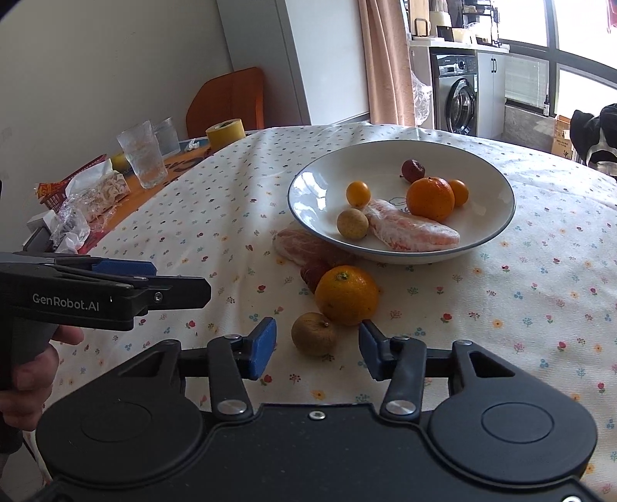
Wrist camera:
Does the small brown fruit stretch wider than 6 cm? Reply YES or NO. NO
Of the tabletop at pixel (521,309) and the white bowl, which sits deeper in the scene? white bowl
